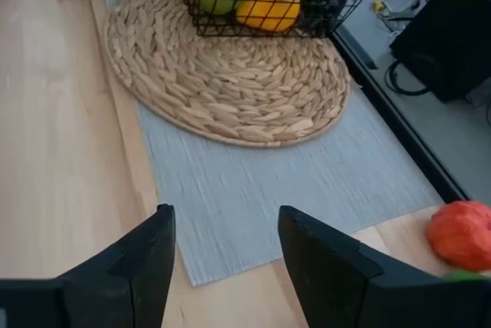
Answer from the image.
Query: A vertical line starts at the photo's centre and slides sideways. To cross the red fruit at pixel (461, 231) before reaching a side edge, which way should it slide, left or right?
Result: right
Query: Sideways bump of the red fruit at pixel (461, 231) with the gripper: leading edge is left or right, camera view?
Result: right
